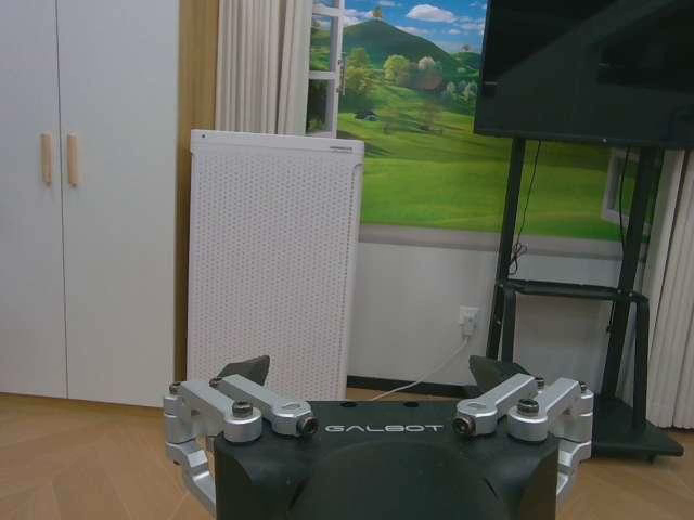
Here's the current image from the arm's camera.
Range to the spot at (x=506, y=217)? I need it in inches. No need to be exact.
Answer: About 69 in.
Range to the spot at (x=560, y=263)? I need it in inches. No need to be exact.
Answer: About 74 in.
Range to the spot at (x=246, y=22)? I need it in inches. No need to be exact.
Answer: About 66 in.
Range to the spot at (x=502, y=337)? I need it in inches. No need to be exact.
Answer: About 66 in.
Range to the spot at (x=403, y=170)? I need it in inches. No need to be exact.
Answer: About 74 in.
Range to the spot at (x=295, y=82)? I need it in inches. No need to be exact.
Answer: About 67 in.
